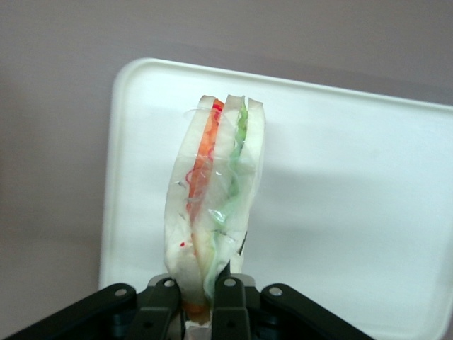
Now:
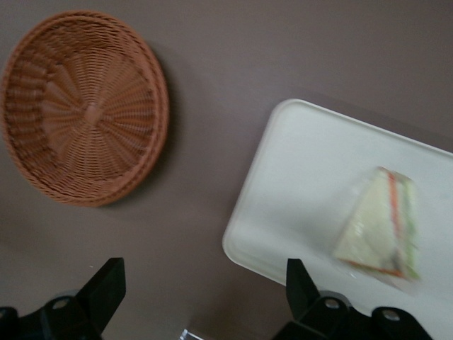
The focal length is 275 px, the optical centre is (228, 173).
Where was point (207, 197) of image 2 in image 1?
[60, 237]
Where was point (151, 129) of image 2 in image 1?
out of view
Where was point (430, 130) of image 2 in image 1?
[339, 69]
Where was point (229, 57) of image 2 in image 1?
[23, 9]
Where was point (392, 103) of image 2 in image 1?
[283, 40]
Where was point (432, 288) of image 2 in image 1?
[383, 271]
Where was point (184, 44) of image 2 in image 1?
out of view
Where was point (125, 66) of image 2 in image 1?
out of view
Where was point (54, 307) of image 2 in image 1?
on the gripper
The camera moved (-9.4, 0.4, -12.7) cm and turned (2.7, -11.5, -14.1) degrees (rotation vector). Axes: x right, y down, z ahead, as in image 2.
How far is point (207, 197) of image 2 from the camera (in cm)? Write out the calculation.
In image 1: (60, 237)
Lens distortion: small
With the camera's turn undone = (60, 237) rotated by (-2.7, 11.5, 14.1) degrees = (116, 211)
Parallax in x = 116 - 207 = -91 px
Pixels from centre = 116 - 228 = -112 px
Depth = (focal length · move right - pixels from centre · move ahead) / parallax = (275 · (-9.4) - (-112) · (-12.7)) / (-91) = (-2585 - 1422.4) / (-91) = -4007.4 / (-91) = 44.0 cm
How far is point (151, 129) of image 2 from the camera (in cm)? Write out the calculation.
In image 1: out of view, so can't triangulate
Estimated depth ≈ 43.4 cm
